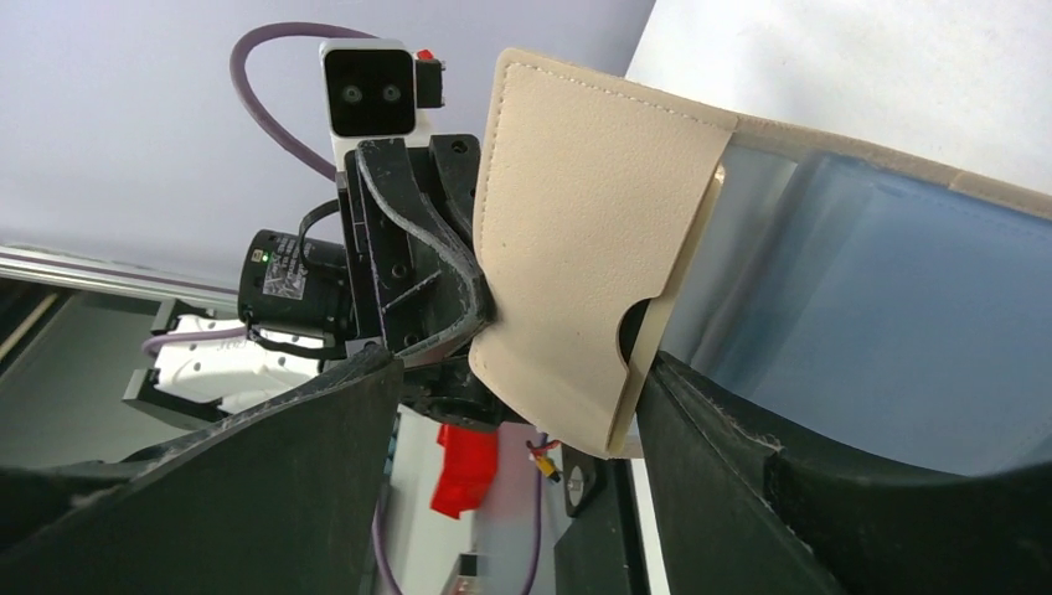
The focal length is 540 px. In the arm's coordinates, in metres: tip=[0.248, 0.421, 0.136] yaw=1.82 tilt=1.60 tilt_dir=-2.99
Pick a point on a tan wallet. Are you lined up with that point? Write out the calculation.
Tan wallet: at (601, 174)
Where the gripper would land if lowered vertically: (516, 361)
Gap right in the picture ≈ 0.058 m
Gap up in the picture ≈ 0.007 m
Picture right, in the arm's axes = (cos(yaw), sin(yaw)) = (cos(1.82), sin(1.82)) = (-0.247, 0.969)
Picture up, in the arm's axes = (-sin(yaw), cos(yaw)) = (-0.969, -0.247)
Move = gap right × picture right + gap up × picture up = 0.058 × (-0.247, 0.969) + 0.007 × (-0.969, -0.247) = (-0.021, 0.054) m
Goal = tip + move = (0.248, 0.421) + (-0.021, 0.054) = (0.227, 0.475) m
Distance to move = √((-0.021)² + 0.054²) = 0.058 m
Lined up (within 0.02 m)? 0.058 ≥ 0.02, so no
